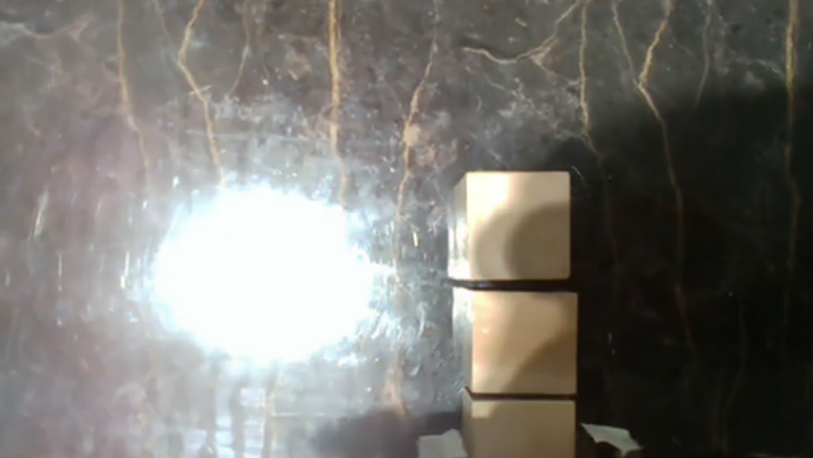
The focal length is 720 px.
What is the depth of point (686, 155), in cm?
23.5
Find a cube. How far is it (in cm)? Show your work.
Location: (510, 205)
Opposite edges: (509, 173), (509, 280)
Apparent size = 280 - 173 = 107 px
Physical size ≈ 3.0 cm
Depth = focal length · physical size / apparent size = 720 · 3.0 / 107 = 20.2 cm
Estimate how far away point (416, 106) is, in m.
0.232
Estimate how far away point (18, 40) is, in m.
0.230
